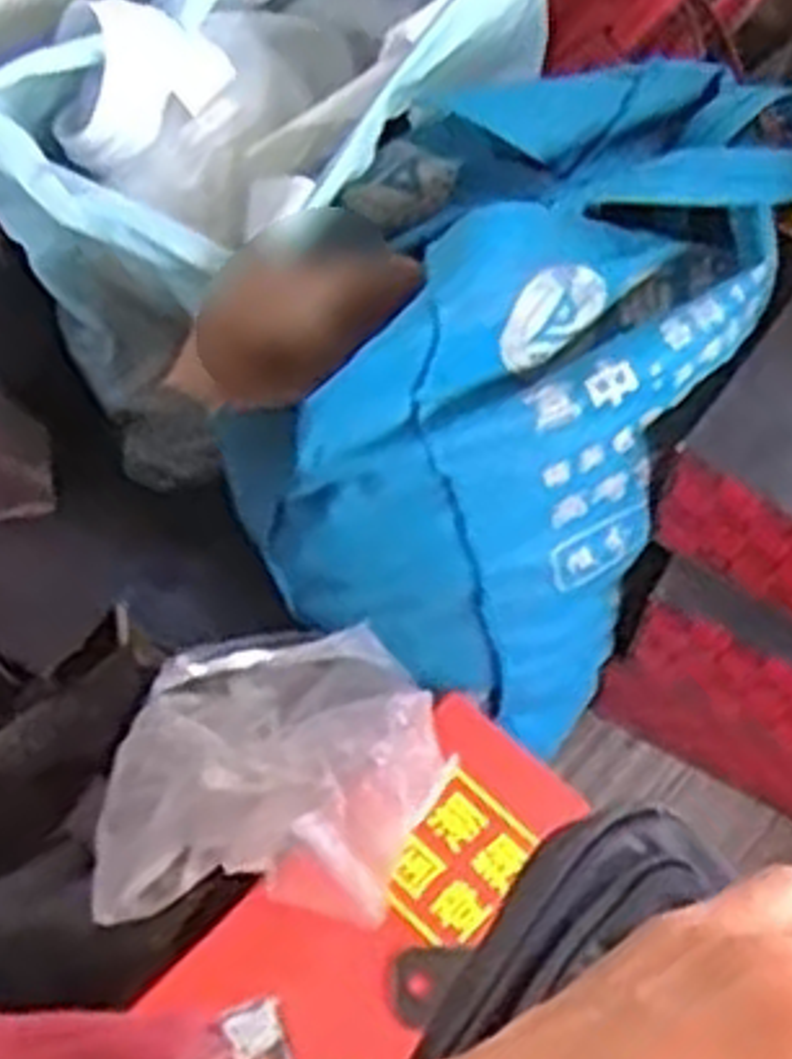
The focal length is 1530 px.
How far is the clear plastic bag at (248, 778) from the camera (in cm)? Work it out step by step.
Endpoints: (107, 778), (447, 778)
Actual size: about 14.5 cm
Apparent size = 447 - 107 = 340 px
Depth = focal length * actual size / apparent size = 1530 * 14.5 / 340 = 65.2 cm
